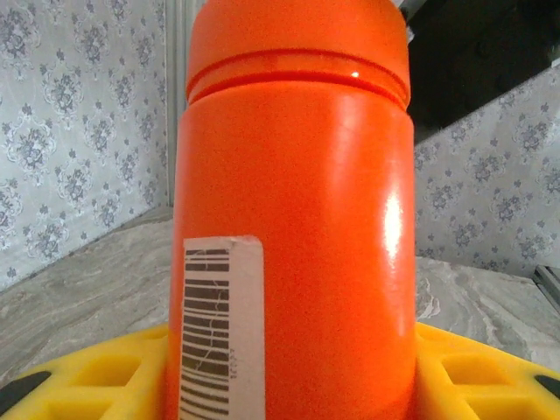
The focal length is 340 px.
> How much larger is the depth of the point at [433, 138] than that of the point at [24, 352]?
27.7cm
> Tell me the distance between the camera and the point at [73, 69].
46.7cm
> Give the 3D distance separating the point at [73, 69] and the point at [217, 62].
51.9cm
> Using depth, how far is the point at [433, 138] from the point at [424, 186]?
8.9cm
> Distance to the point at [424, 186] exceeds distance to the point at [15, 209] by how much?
22.2cm
